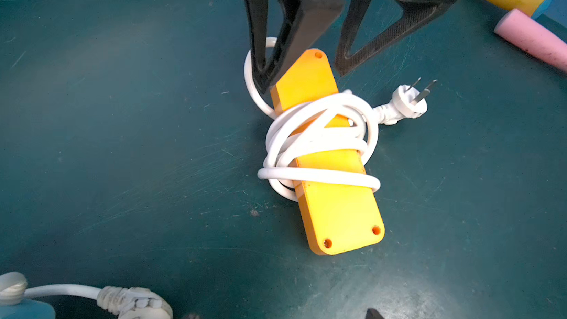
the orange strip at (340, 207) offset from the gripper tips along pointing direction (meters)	0.073
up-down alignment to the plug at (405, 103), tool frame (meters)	0.052 up
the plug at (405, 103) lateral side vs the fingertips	right
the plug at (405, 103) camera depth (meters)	0.214
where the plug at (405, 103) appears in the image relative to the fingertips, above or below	above
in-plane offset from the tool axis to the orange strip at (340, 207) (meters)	0.042 to the right, then 0.001 up
